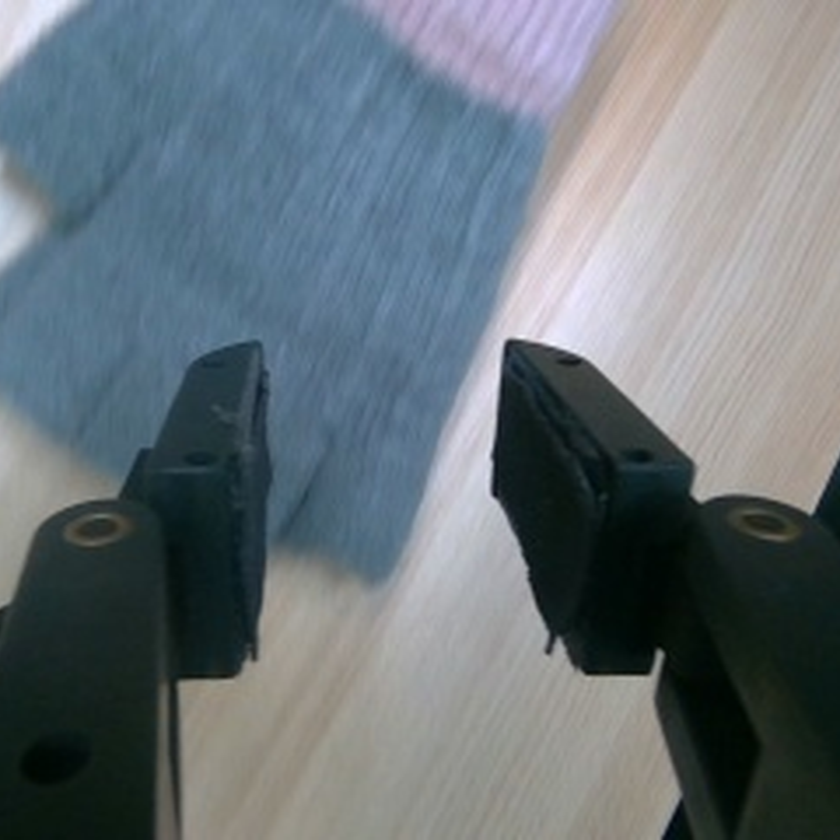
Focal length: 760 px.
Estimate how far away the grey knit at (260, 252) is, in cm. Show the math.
Physical size ~ 10.5 cm
Opposite edges: (7, 149), (474, 339)
Size in the image = sqrt((474 - 7)**2 + (339 - 149)**2) = 504 px
Distance = focal length * physical size / size in the image = 760 * 10.5 / 504 = 15.8 cm
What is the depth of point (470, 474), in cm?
17.0
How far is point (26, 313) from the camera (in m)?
0.153
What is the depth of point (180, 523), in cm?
7.8
